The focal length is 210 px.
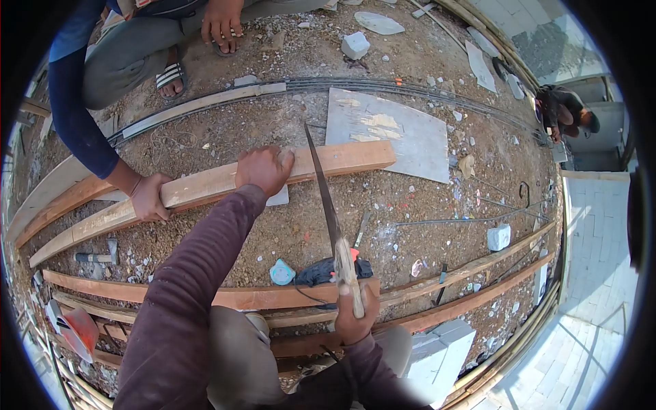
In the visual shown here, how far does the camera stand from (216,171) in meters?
0.41

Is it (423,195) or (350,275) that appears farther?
(423,195)

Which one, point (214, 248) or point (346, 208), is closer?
point (214, 248)

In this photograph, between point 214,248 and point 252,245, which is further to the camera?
point 252,245

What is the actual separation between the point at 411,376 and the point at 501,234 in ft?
2.56

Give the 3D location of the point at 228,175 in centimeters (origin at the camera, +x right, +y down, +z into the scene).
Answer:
(-20.4, -9.7, 41.3)

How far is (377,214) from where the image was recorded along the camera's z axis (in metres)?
0.66

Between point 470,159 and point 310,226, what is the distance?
744 millimetres

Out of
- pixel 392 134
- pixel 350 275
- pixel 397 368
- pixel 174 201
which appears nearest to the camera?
pixel 350 275

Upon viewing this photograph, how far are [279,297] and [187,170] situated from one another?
471 mm

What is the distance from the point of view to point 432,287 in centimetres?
67.1

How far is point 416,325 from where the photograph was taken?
66.5cm

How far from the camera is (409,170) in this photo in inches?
26.07

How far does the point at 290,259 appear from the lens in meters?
0.61

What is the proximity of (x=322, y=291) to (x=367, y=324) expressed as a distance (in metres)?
0.29

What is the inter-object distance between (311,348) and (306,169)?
1.810 ft

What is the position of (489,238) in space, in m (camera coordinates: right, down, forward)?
(0.849, 0.093, 0.824)

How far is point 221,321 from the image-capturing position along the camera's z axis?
8.81 inches

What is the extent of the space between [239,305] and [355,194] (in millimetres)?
487

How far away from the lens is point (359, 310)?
0.32m

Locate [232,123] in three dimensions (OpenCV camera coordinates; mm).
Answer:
(-276, -296, 551)

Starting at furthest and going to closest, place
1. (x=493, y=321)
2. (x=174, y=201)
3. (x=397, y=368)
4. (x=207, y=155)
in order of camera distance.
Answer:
(x=493, y=321) > (x=207, y=155) > (x=397, y=368) > (x=174, y=201)

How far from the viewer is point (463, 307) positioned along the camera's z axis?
723 mm
